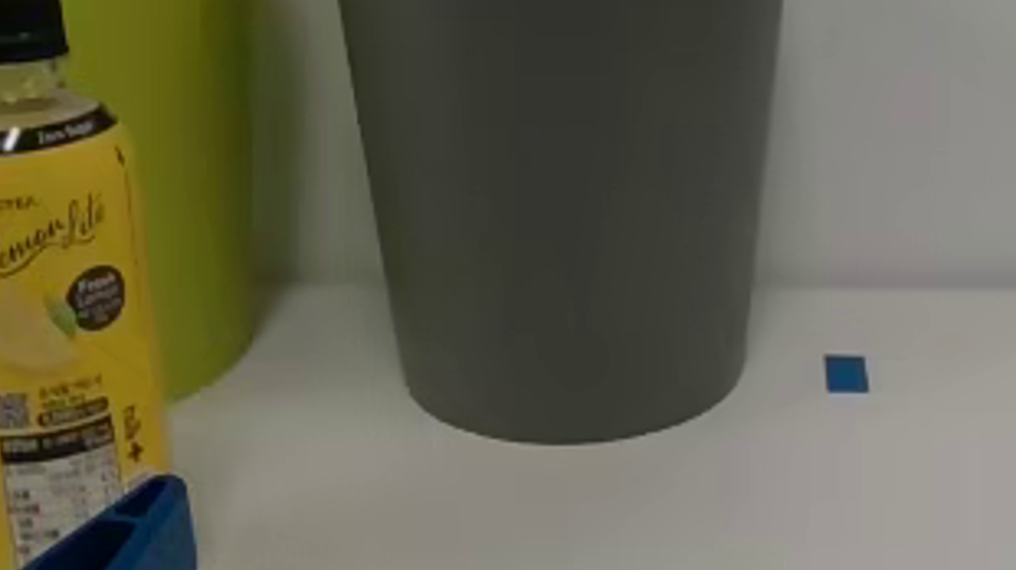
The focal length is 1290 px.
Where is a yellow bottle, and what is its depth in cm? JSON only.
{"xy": [24, 214], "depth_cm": 36.0}
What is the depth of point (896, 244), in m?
0.697
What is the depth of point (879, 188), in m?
0.688
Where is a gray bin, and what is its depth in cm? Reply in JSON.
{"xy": [565, 129], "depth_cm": 48.4}
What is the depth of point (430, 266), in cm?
52.5
